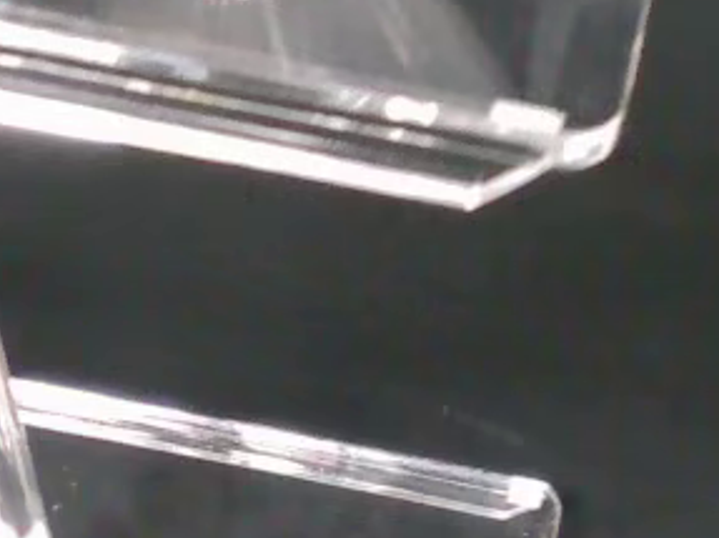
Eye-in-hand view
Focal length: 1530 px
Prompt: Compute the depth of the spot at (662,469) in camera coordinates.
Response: around 0.332 meters

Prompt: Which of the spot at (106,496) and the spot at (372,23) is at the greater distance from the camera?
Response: the spot at (106,496)

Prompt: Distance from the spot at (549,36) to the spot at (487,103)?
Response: around 0.011 meters

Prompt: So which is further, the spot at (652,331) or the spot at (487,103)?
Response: the spot at (652,331)

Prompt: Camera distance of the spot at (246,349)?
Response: around 0.353 meters

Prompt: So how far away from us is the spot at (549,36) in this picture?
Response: around 0.139 meters

